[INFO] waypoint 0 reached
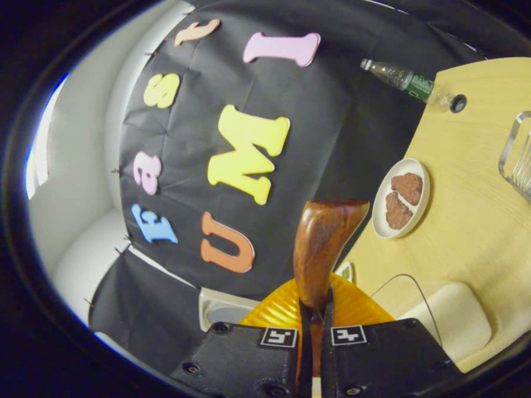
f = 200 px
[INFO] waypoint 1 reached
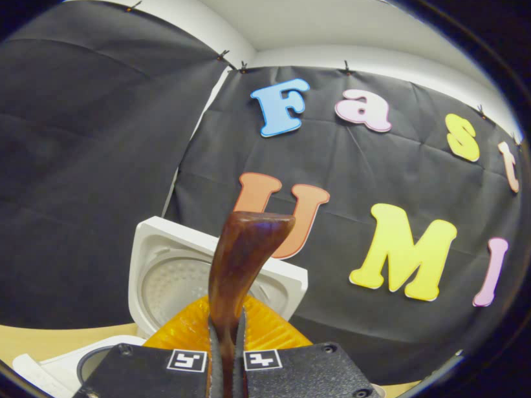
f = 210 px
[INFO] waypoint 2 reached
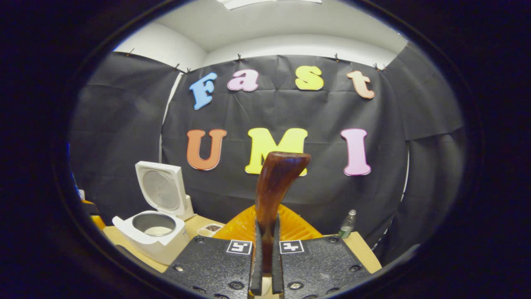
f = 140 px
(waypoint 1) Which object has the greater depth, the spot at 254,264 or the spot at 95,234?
the spot at 95,234

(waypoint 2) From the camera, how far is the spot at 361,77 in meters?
It's roughly 0.668 m from the lens.

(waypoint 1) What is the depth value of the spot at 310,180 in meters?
Depth: 0.691 m.

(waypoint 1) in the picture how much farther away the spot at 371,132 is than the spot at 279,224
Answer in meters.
Roughly 0.597 m farther from the camera.

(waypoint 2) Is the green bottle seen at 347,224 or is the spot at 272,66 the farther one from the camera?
It would be the spot at 272,66.

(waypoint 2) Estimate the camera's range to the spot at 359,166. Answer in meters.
The spot at 359,166 sits about 0.635 m away.

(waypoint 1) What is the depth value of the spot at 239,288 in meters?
Roughly 0.087 m from the viewpoint.

